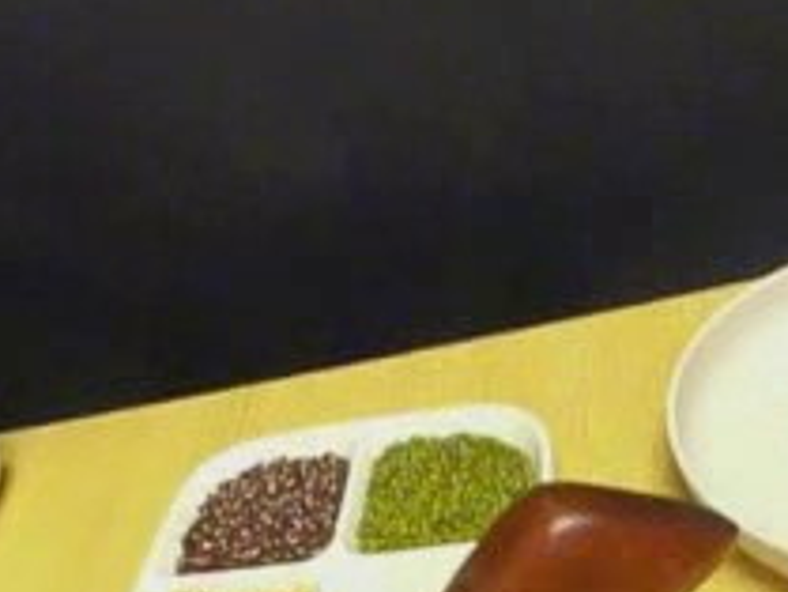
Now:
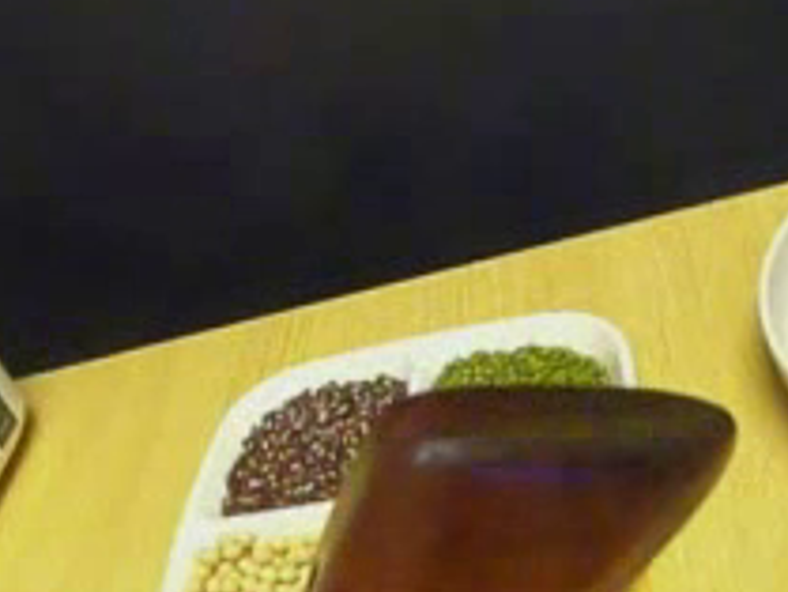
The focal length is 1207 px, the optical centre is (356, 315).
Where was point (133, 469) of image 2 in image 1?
[96, 527]
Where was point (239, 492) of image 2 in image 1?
[192, 553]
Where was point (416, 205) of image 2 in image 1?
[374, 288]
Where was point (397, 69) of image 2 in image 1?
[362, 161]
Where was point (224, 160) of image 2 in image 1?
[196, 238]
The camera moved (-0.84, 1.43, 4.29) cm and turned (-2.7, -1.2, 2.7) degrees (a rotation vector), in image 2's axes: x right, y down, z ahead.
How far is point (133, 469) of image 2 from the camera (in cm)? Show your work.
In image 1: (96, 527)
Lens distortion: too large to triangulate
Depth ≈ 45.6 cm
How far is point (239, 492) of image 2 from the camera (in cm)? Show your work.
In image 1: (192, 553)
Lens distortion: too large to triangulate
Depth ≈ 40.2 cm
